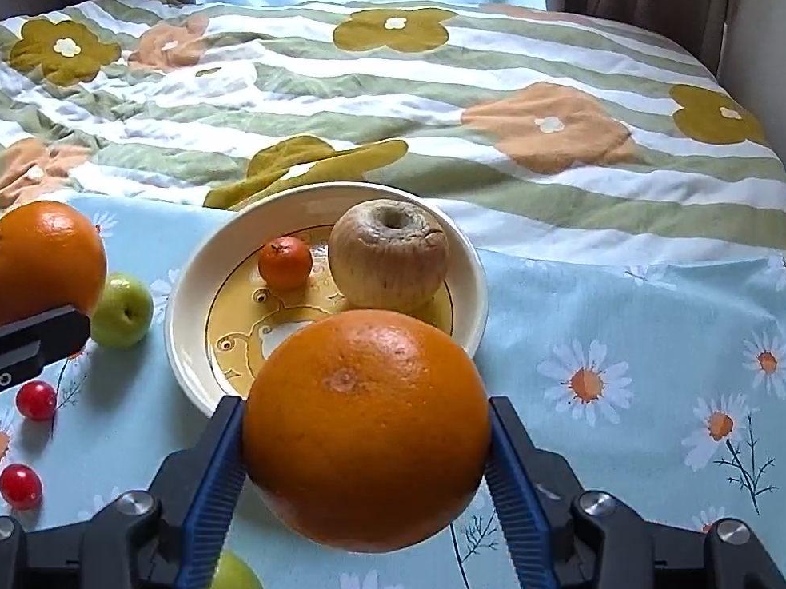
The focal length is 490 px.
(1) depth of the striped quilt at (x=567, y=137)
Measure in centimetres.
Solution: 70.7 centimetres.
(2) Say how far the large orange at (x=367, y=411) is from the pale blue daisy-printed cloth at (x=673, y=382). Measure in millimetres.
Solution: 268 millimetres.
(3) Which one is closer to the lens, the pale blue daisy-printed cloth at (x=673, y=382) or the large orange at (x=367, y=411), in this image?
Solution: The large orange.
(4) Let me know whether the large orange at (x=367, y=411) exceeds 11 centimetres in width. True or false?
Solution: False.
